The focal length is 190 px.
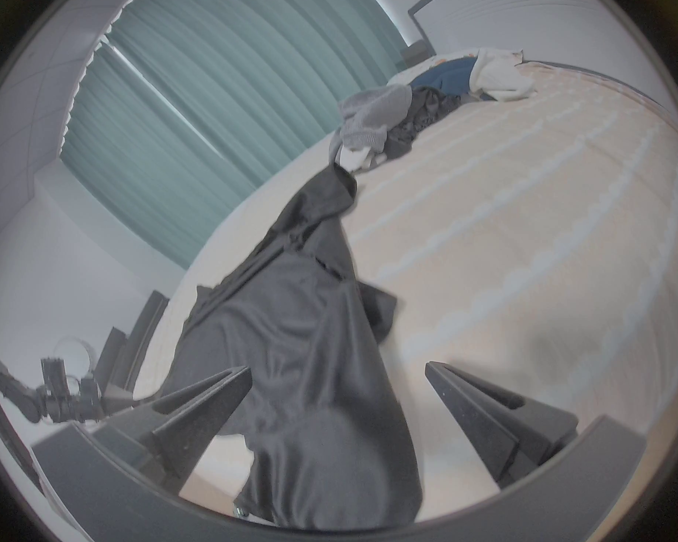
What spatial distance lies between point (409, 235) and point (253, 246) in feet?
1.282

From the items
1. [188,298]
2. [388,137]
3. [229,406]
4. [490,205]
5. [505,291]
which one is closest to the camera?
[229,406]

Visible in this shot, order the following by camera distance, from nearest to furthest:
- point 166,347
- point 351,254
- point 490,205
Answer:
point 490,205, point 351,254, point 166,347

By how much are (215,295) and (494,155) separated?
0.553 meters

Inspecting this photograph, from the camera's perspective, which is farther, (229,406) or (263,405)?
(263,405)

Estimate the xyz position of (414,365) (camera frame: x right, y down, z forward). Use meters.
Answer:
(0.052, 0.065, 0.118)

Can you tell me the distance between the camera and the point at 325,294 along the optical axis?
201mm

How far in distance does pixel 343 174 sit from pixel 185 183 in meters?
1.980

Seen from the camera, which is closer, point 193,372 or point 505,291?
point 505,291

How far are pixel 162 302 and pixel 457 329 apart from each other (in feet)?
9.297

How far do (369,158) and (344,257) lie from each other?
8.63 inches

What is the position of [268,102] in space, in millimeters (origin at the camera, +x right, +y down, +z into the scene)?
(-515, -1255, 1082)

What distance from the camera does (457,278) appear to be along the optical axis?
136 millimetres

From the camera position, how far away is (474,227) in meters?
0.151

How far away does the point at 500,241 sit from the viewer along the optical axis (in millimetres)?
129

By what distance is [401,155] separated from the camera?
306 millimetres

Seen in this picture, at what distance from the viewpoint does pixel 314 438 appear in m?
0.113

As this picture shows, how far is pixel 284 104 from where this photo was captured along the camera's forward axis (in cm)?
111.0

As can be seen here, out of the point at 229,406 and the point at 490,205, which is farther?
the point at 490,205

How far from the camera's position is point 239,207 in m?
1.268

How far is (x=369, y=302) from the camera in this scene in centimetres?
15.9

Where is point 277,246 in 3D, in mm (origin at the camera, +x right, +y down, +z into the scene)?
(-108, -43, 325)
